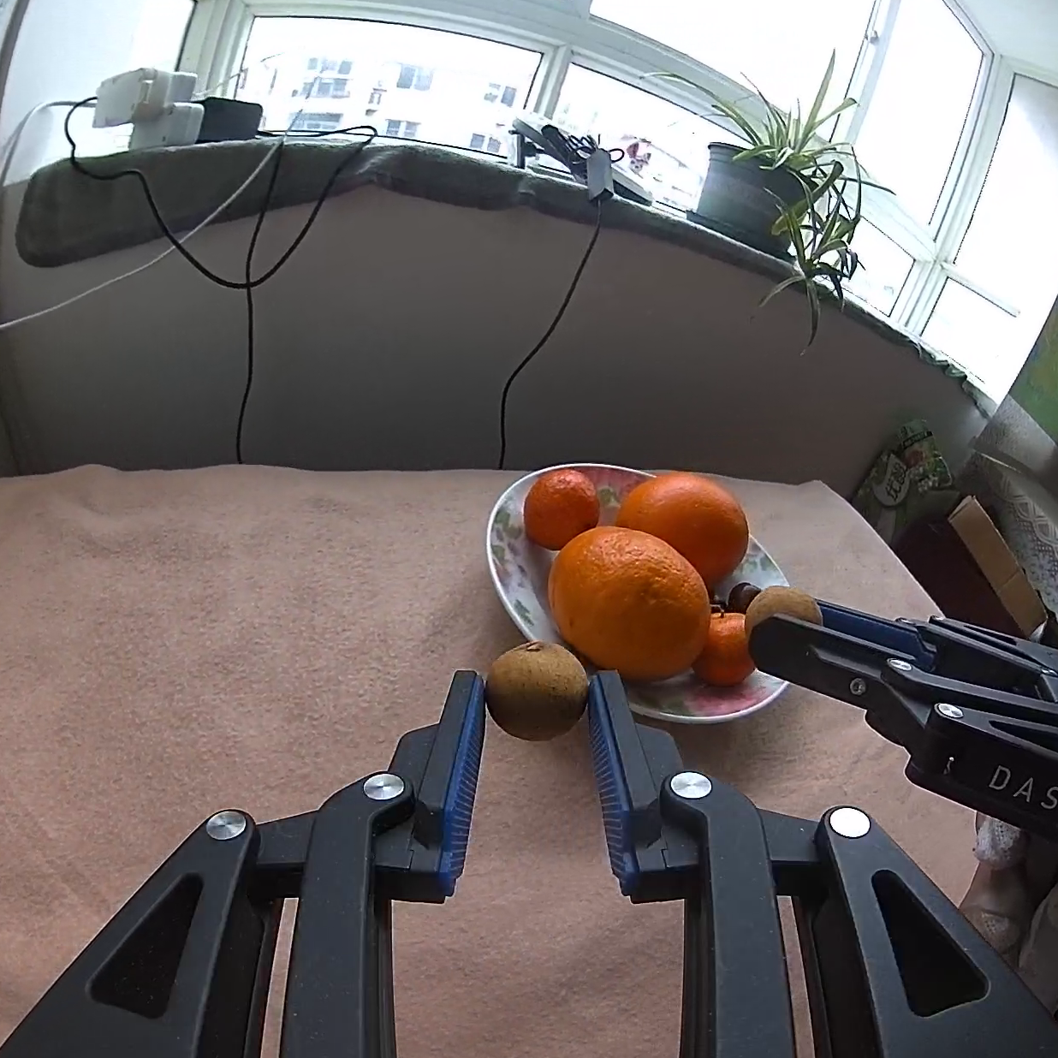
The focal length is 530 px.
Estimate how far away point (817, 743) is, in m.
0.242
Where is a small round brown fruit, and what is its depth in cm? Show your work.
Position in the image: (535, 683)
Edge pixels: (537, 642), (537, 740)
Size in the image = 740 − 642 = 98 px
Physical size ≈ 2.3 cm
Depth = focal length × physical size / size in the image = 530 × 2.3 / 98 = 12.4 cm
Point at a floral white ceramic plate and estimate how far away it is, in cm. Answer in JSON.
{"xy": [520, 563], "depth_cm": 25.7}
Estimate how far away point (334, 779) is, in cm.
17.3
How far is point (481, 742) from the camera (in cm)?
10.9
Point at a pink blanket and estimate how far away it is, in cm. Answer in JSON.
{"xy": [98, 660], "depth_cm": 16.7}
